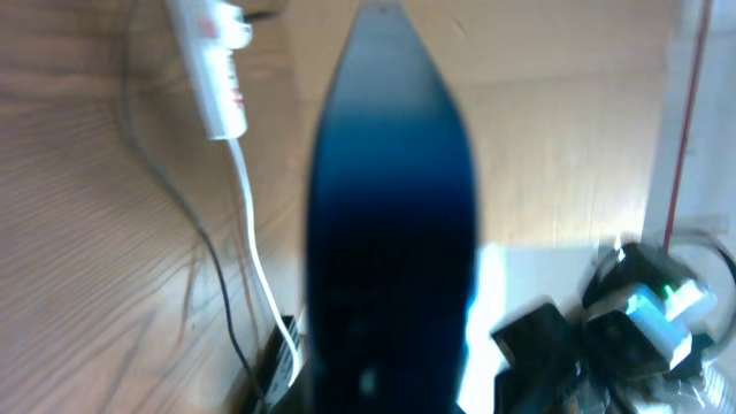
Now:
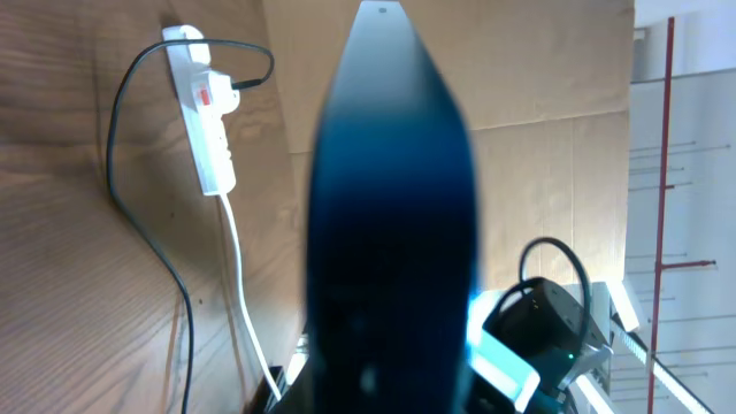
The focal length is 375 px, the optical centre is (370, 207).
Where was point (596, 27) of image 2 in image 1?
out of view
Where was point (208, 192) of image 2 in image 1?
[216, 136]
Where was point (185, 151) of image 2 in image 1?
[189, 90]
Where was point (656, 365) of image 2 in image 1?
hidden
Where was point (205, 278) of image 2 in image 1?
[217, 225]
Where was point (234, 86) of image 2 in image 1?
[245, 19]
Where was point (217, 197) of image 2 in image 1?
[226, 141]
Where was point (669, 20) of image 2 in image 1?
out of view
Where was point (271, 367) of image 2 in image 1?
[284, 316]
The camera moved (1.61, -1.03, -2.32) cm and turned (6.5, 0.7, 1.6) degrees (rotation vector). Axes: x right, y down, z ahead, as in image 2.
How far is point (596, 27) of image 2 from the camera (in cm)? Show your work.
Match in image 1: out of view, so can't triangulate
Depth: about 75.9 cm
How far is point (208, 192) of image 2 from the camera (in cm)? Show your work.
Match in image 1: (216, 136)
Lens distortion: small
Without the rotation = (216, 136) rotated by (-6.5, -0.7, -1.6) degrees = (212, 183)
Shift in y = 183 - 192 = -9 px, too small to triangulate
Depth: about 48.8 cm
